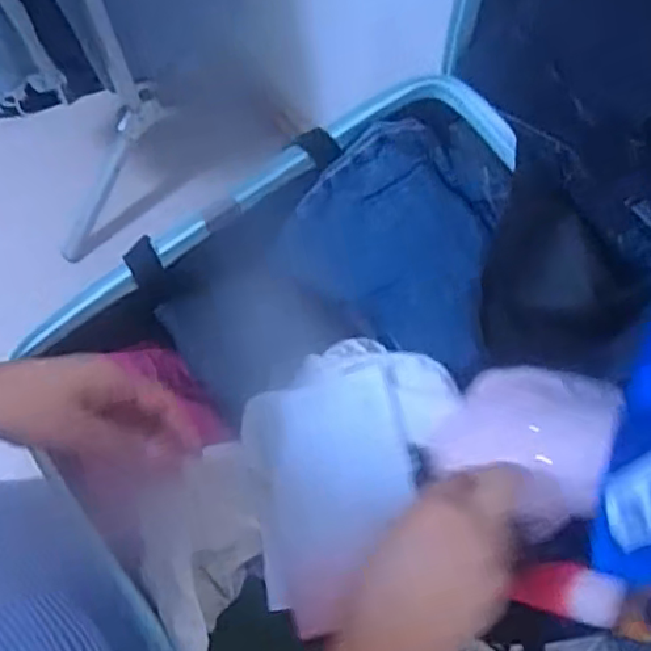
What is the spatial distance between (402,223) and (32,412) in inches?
13.25

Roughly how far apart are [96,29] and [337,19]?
38.4cm

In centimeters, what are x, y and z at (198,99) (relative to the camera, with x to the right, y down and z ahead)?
(-22.4, -39.3, 140.9)

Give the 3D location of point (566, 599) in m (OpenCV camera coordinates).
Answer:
(0.133, 0.151, 0.410)

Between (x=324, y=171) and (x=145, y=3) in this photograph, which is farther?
(x=145, y=3)

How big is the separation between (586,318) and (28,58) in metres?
0.95

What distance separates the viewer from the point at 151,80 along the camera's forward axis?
4.489 ft

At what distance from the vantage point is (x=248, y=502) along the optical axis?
0.54 m

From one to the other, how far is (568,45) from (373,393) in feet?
1.00

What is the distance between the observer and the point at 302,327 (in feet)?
2.12

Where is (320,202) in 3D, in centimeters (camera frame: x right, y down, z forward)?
(-0.4, -9.8, 64.2)

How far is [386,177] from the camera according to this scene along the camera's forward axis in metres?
0.64

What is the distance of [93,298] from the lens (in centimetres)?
58.2

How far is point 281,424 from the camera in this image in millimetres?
567

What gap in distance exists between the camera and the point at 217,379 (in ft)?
2.11

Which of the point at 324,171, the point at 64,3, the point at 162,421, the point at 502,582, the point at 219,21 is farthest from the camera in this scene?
the point at 219,21

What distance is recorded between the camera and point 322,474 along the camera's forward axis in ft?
1.78

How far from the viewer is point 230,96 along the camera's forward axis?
1.41 metres

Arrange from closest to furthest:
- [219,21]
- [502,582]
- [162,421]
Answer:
[502,582], [162,421], [219,21]

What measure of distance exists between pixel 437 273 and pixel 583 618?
30.0 centimetres

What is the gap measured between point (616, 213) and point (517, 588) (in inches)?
11.57

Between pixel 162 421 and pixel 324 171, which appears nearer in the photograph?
pixel 162 421

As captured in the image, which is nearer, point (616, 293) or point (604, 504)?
point (604, 504)
